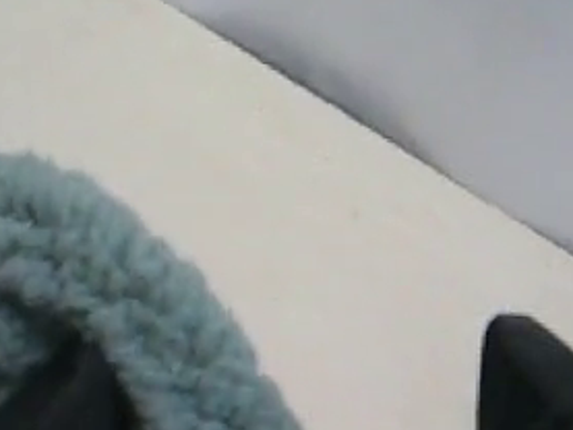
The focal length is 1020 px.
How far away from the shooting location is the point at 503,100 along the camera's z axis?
0.41 metres

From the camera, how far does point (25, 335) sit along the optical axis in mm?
115

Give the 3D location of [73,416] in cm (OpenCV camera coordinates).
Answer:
(-2.0, 1.9, 9.6)

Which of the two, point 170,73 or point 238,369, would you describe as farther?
point 170,73

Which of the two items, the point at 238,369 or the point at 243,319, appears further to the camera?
the point at 243,319

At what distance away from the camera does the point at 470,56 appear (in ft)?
1.33

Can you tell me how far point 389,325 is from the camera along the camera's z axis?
0.40 metres

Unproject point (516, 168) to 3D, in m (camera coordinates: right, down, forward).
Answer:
(0.097, -0.020, 0.436)

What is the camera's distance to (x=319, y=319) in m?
0.40

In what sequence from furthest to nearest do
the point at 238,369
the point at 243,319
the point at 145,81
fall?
the point at 145,81 > the point at 243,319 > the point at 238,369

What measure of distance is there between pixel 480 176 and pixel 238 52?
0.405 ft

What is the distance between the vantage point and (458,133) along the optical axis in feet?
1.44

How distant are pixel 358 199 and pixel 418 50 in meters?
0.07

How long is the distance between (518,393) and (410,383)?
292 millimetres

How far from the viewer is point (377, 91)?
0.45m

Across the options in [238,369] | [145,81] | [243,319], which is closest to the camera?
[238,369]

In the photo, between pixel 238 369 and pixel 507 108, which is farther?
pixel 507 108

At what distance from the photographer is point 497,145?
432mm

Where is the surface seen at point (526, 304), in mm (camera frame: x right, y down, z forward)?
(99, 37, 426)

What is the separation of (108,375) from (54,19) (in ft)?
1.20

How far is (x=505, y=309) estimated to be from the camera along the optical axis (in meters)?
0.43

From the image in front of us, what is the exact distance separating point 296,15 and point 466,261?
12.8 centimetres

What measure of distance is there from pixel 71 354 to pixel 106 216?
1.6 centimetres
